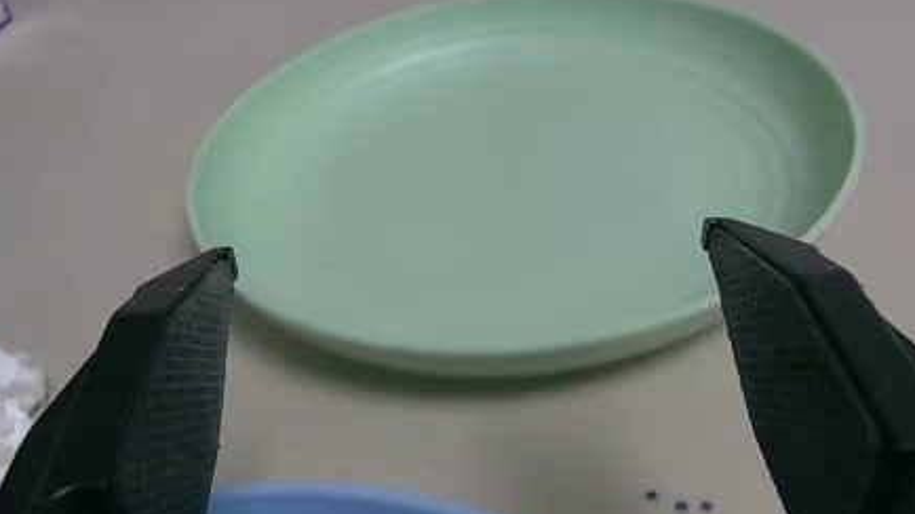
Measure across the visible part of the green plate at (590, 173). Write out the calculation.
Real span: about 19.3 cm
Endpoints: (195, 239), (860, 128)
Span in pixels = sqrt((860 - 195)^2 + (239 - 128)^2) = 674 px
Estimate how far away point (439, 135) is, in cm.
28.9
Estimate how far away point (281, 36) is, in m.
0.398
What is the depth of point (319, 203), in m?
0.273
